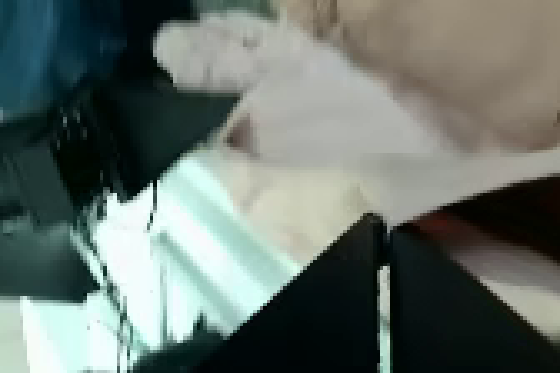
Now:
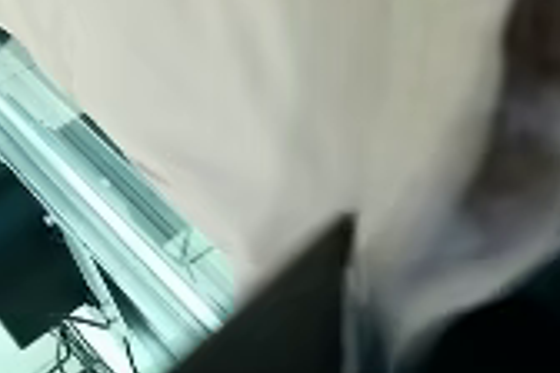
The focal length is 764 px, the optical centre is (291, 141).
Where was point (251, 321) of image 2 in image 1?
on the gripper
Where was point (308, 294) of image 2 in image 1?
on the gripper
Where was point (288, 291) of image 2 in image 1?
on the gripper
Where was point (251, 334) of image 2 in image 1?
on the gripper
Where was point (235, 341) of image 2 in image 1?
on the gripper
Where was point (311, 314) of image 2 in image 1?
on the gripper
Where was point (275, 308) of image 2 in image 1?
on the gripper
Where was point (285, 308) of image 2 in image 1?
on the gripper
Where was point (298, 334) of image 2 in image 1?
on the gripper
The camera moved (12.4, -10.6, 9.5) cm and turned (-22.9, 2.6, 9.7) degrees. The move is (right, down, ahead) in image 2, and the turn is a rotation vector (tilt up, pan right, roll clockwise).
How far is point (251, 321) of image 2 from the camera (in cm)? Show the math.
In image 1: it moves with the camera, so can't triangulate
Depth ≈ 11.3 cm
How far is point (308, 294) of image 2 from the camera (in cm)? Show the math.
In image 1: it moves with the camera, so can't triangulate
Depth ≈ 12.3 cm
